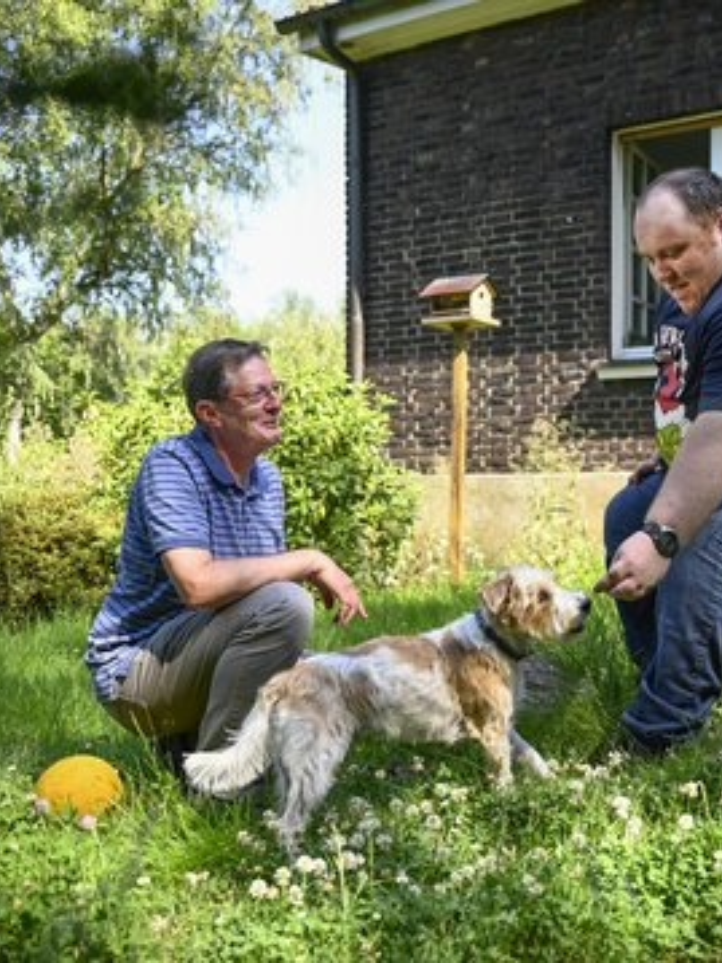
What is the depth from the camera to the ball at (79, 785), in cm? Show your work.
Edge pixels: (35, 786), (124, 786)
Real size parallel to the image plane: about 16.0 cm
Apparent size = 124 - 35 = 89 px
Focal length: about 1170 px
Depth = focal length * real size / apparent size = 1170 * 16.0 / 89 = 210.3 cm
